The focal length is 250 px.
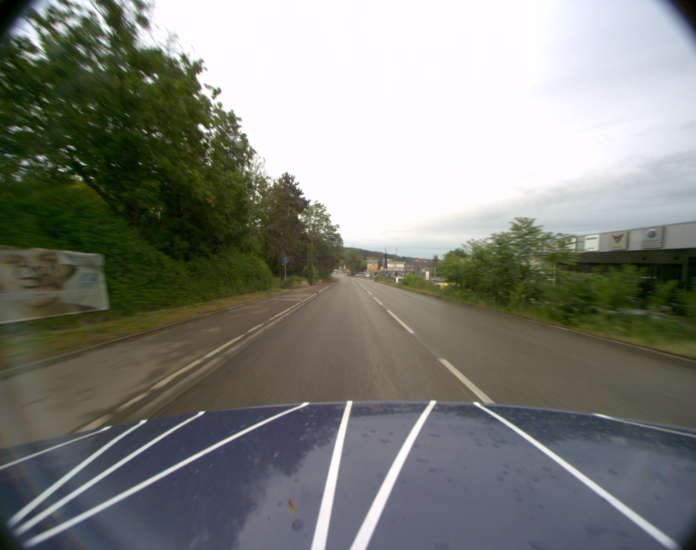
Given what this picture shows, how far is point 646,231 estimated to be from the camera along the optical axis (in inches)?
587

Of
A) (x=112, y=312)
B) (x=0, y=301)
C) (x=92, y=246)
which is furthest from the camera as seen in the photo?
(x=112, y=312)

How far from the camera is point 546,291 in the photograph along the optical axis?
839cm

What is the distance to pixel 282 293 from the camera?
18.1 meters

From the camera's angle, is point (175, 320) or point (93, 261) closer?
point (93, 261)

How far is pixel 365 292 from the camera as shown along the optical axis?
21.4 meters

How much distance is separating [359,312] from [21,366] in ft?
29.2

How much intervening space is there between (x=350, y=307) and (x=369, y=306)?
95 centimetres

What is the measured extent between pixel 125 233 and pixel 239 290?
25.2ft

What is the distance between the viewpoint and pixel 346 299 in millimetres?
16242

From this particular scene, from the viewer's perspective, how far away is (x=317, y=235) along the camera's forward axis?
1856 inches

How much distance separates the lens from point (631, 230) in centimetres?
1586

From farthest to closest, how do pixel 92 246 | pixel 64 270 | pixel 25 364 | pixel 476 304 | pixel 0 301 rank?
pixel 476 304 > pixel 92 246 > pixel 64 270 > pixel 0 301 > pixel 25 364

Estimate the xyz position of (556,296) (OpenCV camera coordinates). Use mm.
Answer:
(6240, 654, 7319)

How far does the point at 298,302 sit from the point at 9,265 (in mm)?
9716

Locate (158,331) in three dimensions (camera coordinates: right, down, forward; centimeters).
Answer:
(-482, 145, 631)

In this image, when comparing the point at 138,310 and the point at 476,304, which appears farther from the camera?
the point at 476,304

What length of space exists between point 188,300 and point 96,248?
396cm

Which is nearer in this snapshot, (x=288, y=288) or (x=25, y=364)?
(x=25, y=364)

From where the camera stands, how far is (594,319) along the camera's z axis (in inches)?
265

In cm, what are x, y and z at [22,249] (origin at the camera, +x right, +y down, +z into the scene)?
(-654, -50, 501)

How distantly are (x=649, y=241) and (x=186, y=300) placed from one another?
2525 cm

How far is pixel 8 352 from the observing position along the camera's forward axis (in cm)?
429
